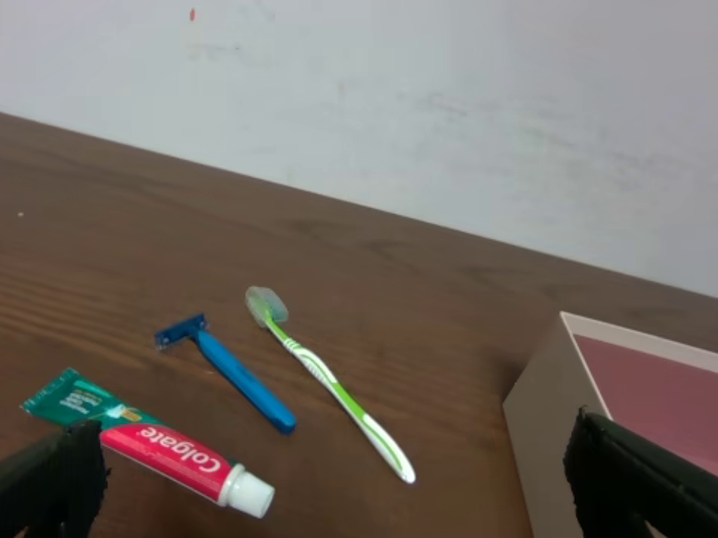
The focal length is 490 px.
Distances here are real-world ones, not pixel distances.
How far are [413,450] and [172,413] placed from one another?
155 millimetres

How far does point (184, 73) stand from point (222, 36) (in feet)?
0.21

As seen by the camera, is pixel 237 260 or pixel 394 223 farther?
pixel 394 223

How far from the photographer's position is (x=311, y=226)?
1.790 ft

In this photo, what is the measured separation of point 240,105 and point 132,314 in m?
0.32

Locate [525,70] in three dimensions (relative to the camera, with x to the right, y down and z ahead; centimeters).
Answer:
(18.2, -21.7, 54.4)

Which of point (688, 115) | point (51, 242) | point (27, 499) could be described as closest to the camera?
point (27, 499)

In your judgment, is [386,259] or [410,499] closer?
[410,499]

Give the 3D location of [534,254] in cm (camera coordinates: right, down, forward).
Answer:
(22.6, -1.8, 64.4)

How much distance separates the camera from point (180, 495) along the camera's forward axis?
9.76 inches

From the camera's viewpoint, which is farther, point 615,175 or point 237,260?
point 615,175

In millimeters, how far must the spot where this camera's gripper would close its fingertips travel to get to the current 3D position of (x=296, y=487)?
201

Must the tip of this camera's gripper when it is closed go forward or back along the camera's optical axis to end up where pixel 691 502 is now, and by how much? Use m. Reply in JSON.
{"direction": "back", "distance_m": 0.028}

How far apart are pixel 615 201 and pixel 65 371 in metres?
0.61

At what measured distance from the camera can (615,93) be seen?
21.69 inches

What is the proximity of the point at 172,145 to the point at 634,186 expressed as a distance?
0.57 meters

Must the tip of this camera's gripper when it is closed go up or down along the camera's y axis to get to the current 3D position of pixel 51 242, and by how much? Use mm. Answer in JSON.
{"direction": "up", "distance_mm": 56}

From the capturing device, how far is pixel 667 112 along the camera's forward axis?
1.834 feet

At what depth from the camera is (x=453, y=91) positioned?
557 mm

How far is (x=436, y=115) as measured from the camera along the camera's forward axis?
571mm

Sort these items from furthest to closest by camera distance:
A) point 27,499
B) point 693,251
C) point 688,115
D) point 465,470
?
point 693,251, point 688,115, point 465,470, point 27,499

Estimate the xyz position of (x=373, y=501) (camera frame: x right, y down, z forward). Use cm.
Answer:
(0.8, 13.4, 27.8)

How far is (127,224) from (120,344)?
6.58 inches

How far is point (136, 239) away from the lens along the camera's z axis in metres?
0.43

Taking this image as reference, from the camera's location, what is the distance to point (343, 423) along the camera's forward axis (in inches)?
12.61

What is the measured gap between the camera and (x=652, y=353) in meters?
0.34

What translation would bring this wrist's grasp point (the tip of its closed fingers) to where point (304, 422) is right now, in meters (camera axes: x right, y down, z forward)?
(-0.029, 0.065, 0.217)
